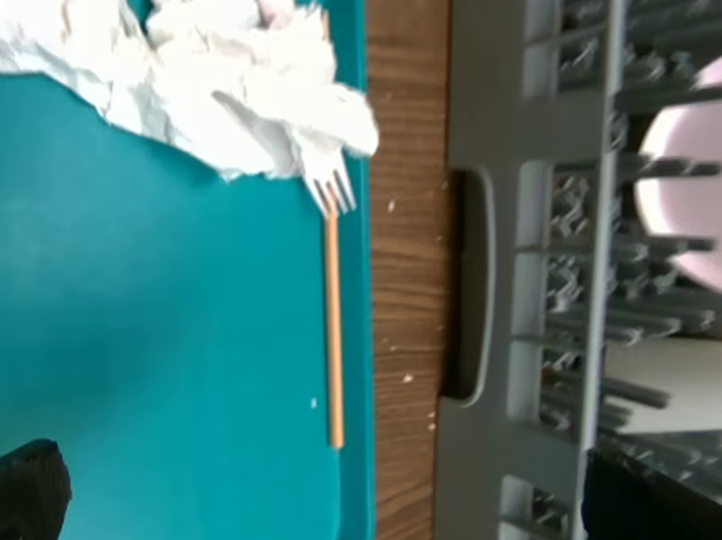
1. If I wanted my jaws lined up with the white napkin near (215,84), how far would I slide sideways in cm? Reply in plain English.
Measured left/right from the fingertips, the white napkin sits 4.5 centimetres to the left.
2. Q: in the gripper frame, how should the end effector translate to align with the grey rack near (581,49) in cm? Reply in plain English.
You point straight at the grey rack after moving 13.4 centimetres to the right and 5.5 centimetres up.
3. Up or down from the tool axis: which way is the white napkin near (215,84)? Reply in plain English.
For pointing at the white napkin near (215,84), the required vertical shift in the gripper frame is up.
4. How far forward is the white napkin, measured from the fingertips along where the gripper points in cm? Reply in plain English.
Along where the gripper points, the separation between its tips and the white napkin is 16.2 centimetres.
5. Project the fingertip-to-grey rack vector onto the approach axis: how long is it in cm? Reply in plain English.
The along-axis distance from the fingertips to the grey rack works out to 23.8 centimetres.
